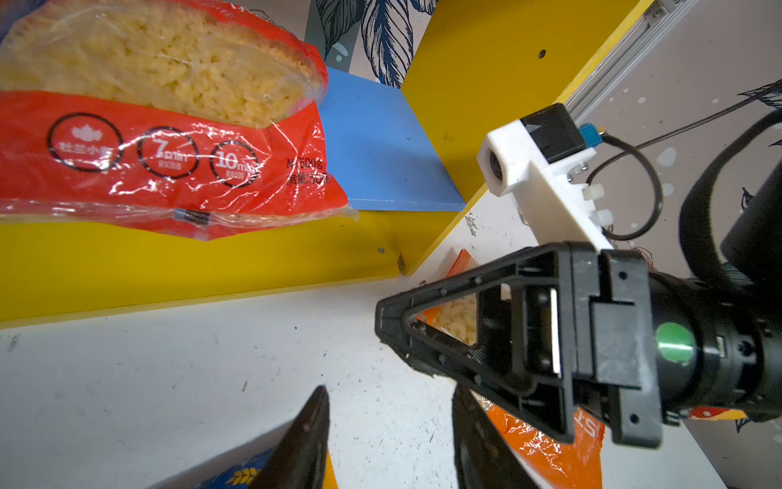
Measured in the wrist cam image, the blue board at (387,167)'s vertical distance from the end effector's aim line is 3 centimeters up.
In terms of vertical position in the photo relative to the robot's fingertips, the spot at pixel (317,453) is further down.
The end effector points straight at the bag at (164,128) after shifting 10 centimeters to the left and 7 centimeters up.
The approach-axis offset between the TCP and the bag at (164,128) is 7 centimeters.
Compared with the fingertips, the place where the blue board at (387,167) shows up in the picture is higher.
